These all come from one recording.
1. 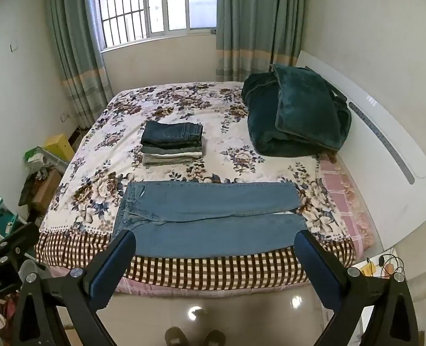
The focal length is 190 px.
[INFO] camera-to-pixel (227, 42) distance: 1.530 m.
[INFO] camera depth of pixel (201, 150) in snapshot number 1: 0.940 m.
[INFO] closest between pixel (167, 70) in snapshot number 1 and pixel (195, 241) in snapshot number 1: Pixel (195, 241) in snapshot number 1.
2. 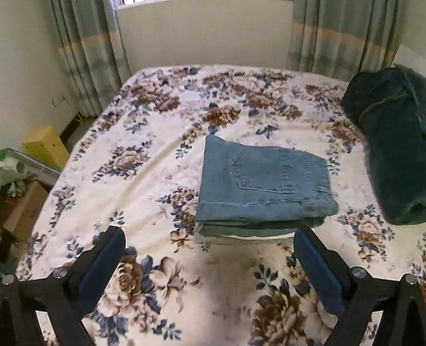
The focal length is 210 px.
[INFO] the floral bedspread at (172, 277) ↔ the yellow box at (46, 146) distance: 1.271 m.
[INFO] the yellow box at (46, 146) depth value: 1.098 m.
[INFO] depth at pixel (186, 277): 0.482 m.
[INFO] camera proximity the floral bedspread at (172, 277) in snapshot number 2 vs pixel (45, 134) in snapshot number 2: The floral bedspread at (172, 277) in snapshot number 2.
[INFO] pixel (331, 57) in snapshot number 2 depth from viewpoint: 1.158 m.
